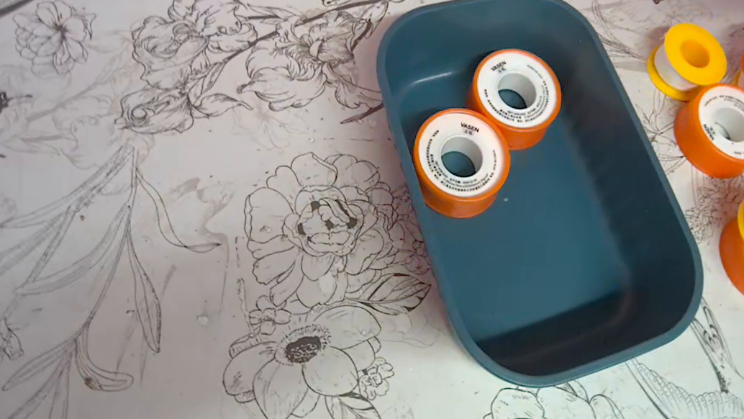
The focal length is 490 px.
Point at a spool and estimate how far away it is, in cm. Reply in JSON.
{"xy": [460, 146], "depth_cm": 36.4}
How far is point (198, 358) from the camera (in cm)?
30.4
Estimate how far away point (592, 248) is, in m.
0.36
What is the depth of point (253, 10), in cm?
39.9
